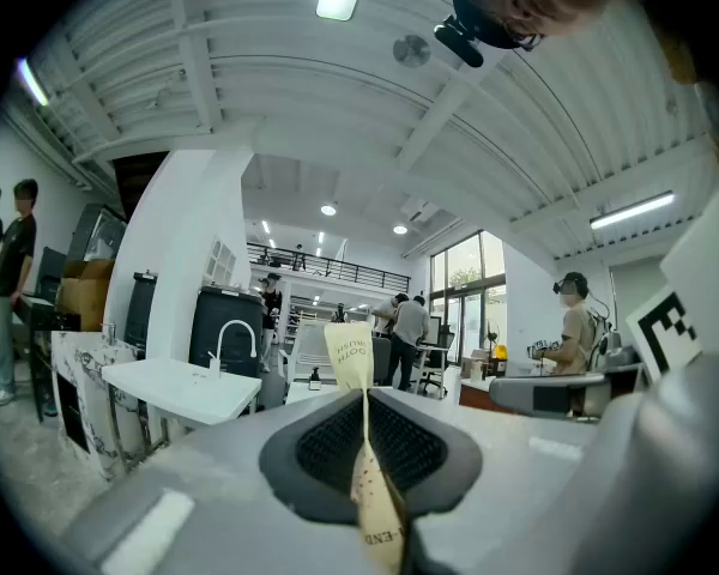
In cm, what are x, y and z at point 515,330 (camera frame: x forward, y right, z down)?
(313.5, 337.5, 88.5)

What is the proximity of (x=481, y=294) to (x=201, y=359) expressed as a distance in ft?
18.88

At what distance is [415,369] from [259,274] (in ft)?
19.07

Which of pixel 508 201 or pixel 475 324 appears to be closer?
pixel 508 201

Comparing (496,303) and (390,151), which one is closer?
(390,151)

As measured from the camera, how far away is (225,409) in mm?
491

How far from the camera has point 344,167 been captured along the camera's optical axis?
58.62 inches

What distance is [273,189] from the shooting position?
5.93 meters

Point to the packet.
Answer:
(367, 466)

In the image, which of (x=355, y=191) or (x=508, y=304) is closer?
(x=508, y=304)

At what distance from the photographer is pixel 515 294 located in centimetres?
329.6

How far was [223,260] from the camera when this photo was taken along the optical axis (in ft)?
8.31

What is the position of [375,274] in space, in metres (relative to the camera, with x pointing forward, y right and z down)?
(7.074, 0.637, -0.497)

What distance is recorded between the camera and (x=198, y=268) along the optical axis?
1.00 m

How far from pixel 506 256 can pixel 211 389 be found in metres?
5.33

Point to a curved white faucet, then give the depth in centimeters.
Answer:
[219,342], 77.8 centimeters

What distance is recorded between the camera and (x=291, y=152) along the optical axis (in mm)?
1368

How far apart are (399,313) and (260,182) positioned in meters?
6.73

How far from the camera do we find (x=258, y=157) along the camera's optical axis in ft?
15.09
